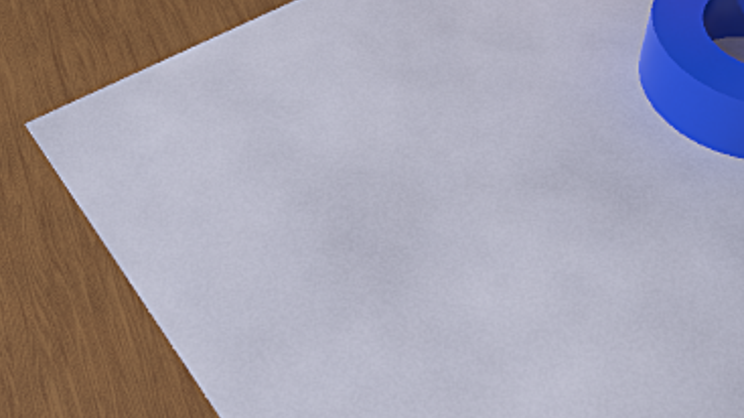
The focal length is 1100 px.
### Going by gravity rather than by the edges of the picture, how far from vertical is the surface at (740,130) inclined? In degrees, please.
0 degrees

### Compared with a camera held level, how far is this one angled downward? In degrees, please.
52 degrees

